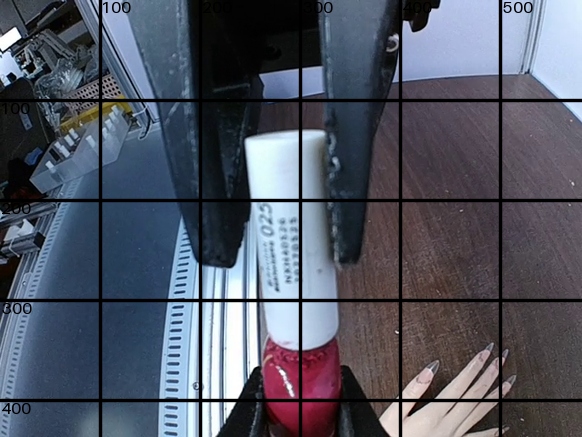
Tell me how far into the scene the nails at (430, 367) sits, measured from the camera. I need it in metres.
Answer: 0.239 m
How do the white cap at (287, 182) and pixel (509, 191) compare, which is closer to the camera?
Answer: The white cap at (287, 182)
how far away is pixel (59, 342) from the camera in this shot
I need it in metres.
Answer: 0.368 m
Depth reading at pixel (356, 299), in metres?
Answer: 0.346 m
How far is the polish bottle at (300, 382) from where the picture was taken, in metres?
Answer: 0.062 m
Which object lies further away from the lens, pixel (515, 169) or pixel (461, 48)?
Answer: Pixel (461, 48)
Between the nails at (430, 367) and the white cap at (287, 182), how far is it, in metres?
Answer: 0.266 m
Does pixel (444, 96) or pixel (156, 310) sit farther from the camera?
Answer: Pixel (444, 96)
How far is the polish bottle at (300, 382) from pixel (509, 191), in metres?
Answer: 0.467 m
